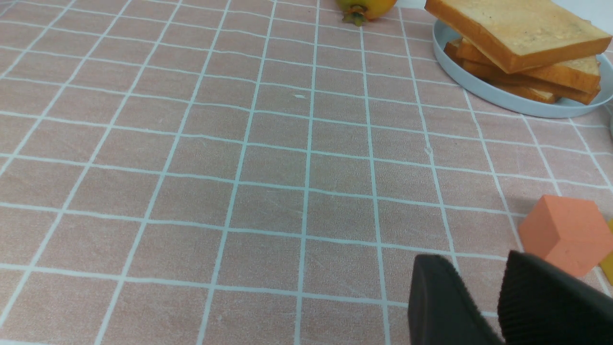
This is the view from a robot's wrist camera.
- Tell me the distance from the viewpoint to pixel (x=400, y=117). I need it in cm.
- 36.3cm.
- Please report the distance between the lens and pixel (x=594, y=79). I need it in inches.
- 14.0in.
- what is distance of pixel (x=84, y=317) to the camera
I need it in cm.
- 21.1cm.
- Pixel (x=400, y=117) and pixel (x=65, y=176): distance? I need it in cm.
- 25.1cm.
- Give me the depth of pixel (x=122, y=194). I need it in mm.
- 266mm.
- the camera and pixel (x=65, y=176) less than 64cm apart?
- Yes.
